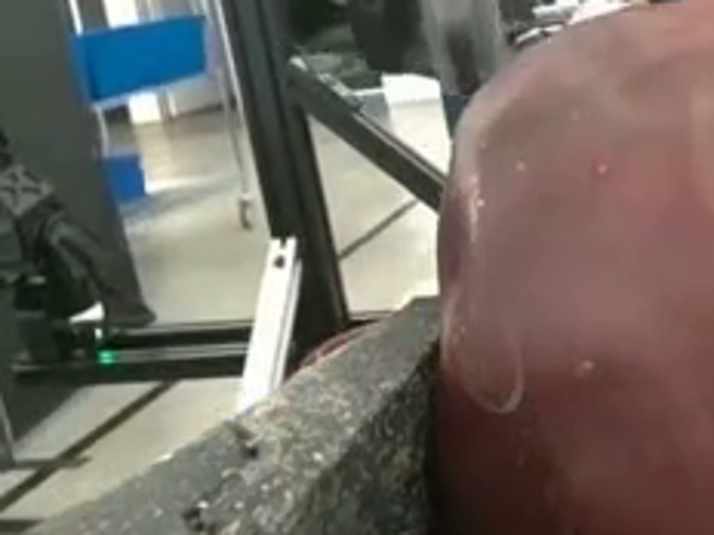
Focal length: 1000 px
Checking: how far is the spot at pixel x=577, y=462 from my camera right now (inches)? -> The spot at pixel x=577, y=462 sits about 3.2 inches away.
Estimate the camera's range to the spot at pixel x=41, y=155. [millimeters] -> Estimated at 3266 millimeters.
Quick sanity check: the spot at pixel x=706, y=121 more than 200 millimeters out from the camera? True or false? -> false
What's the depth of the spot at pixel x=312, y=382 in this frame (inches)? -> About 3.3 inches.
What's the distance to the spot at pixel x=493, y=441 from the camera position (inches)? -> Its depth is about 3.4 inches.
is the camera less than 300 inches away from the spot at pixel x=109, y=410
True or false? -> true
